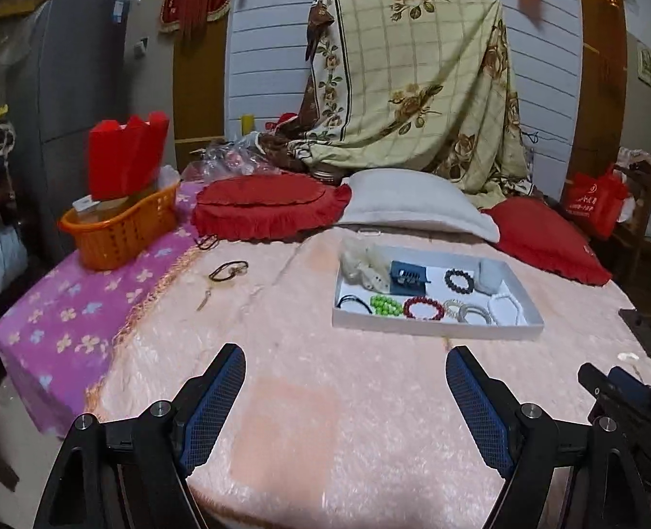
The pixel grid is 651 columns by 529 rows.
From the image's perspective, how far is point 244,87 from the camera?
4.102 ft

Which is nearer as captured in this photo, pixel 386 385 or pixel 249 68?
pixel 386 385

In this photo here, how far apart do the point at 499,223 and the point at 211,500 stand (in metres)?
0.825

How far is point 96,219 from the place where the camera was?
1.553 feet

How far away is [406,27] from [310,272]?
43.41 inches

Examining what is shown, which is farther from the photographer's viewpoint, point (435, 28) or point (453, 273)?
point (435, 28)

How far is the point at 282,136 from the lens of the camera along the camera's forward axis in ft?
3.901

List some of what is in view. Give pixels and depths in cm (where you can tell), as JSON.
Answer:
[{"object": "orange basket", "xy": [118, 237], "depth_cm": 50.5}, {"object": "thin gold pin", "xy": [205, 300], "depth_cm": 45.5}, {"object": "pale shell hairpin", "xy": [628, 356]}, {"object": "dark bracelet", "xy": [229, 269]}, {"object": "white tray", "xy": [439, 325], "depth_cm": 39.0}]

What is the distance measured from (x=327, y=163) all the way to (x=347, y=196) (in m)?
0.416

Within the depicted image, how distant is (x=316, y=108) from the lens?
3.686 feet

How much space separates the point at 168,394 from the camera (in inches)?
11.60

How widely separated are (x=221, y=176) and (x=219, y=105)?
1.879 ft

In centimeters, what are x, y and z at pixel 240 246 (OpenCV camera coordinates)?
(-18.1, -3.8, 61.3)

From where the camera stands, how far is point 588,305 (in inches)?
17.72

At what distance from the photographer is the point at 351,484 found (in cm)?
22.0

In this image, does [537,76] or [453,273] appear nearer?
[453,273]

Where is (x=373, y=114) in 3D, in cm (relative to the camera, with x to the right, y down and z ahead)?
(18.7, -61.4, 109.4)

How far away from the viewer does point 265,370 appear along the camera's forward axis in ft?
1.122
